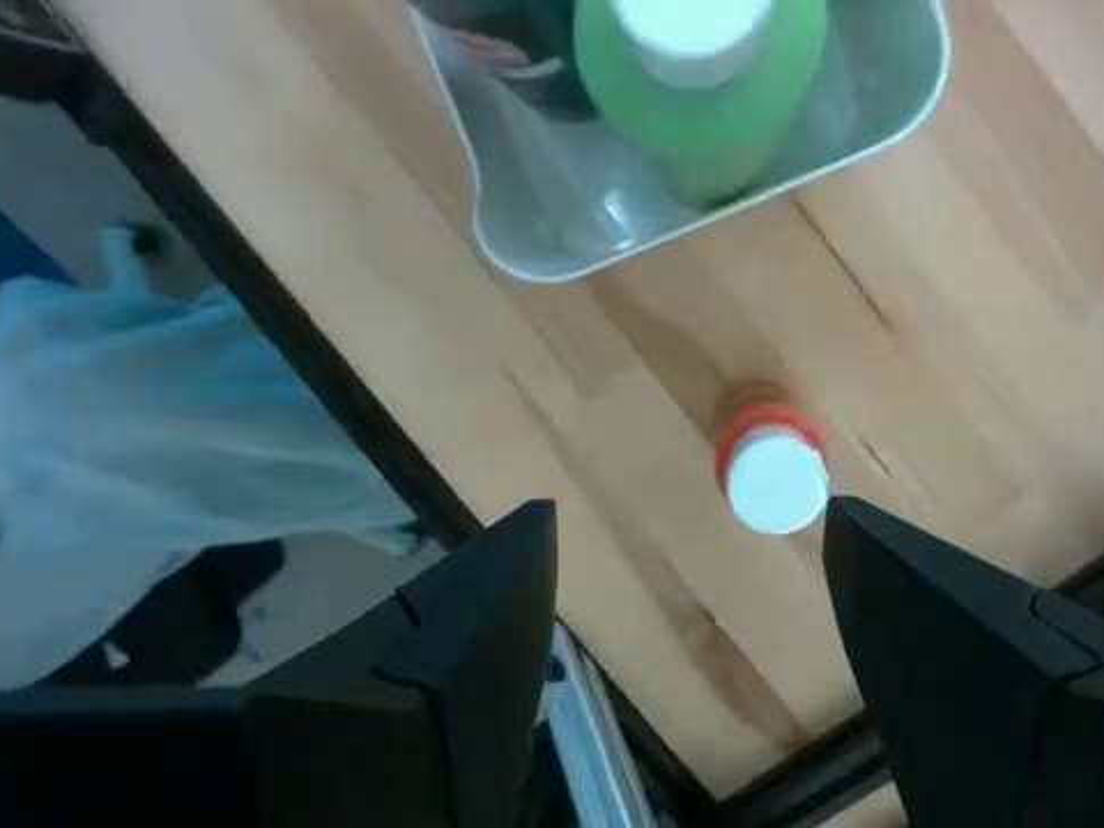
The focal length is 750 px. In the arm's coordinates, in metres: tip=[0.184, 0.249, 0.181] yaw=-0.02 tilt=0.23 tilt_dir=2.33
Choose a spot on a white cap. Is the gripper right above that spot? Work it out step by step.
White cap: at (776, 481)
Where the gripper would land: (744, 360)
Gap right in the image ≈ 0.011 m
Gap up in the image ≈ -0.019 m
Image right, in the arm's axes = (cos(yaw), sin(yaw)) = (cos(-0.02), sin(-0.02)) = (1.000, -0.020)
Image up, in the arm's axes = (-sin(yaw), cos(yaw)) = (0.020, 1.000)
Move = gap right × image right + gap up × image up = 0.011 × (1.000, -0.020) + (-0.019) × (0.020, 1.000) = (0.011, -0.019) m
Target = tip + move = (0.184, 0.249) + (0.011, -0.019) = (0.195, 0.230) m
Length of the move = √(0.011² + (-0.019)²) = 0.022 m
Lined up (within 0.02 m)? 0.022 ≥ 0.02, so no
